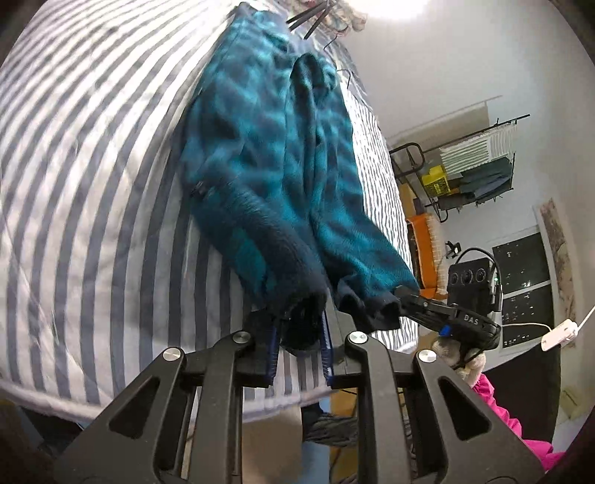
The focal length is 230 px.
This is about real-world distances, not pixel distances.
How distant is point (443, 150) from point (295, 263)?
7.554 feet

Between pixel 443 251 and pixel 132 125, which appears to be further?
pixel 443 251

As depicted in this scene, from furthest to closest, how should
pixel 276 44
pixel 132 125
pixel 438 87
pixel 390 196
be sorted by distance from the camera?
pixel 438 87 > pixel 390 196 > pixel 276 44 > pixel 132 125

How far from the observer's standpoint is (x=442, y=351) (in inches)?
8.13

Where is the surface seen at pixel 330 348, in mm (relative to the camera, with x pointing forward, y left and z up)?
(77, -12, -41)

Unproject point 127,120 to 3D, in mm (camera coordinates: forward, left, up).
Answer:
(112, 121, 82)

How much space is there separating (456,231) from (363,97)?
110.85 inches

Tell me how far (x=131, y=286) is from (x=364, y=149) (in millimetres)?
582

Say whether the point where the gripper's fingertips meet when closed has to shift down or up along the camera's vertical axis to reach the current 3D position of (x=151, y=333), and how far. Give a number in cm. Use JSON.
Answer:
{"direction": "down", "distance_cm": 2.3}

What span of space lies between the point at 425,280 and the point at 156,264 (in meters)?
1.926

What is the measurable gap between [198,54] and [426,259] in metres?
1.941

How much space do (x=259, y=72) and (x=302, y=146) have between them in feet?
0.401

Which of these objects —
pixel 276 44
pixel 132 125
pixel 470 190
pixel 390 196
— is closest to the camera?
pixel 132 125

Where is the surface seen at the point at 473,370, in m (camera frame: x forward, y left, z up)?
(0.174, -0.207, -0.158)

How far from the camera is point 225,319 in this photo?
0.150 metres

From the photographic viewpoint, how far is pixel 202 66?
0.591ft

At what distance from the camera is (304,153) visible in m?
0.269

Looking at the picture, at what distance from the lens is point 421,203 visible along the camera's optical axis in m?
2.066

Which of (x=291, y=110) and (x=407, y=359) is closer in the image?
(x=407, y=359)

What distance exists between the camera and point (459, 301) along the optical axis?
0.240m

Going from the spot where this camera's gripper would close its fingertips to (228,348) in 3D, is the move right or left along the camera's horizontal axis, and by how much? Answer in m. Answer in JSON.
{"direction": "left", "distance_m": 0.025}

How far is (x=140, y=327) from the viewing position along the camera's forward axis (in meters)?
0.102

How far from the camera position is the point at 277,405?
17.3 centimetres

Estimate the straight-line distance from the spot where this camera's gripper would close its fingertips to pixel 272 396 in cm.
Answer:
12.1

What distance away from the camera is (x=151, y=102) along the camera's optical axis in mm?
130

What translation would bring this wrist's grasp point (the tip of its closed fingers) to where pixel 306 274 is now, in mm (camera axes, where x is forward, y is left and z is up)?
(-29, -4, 18)
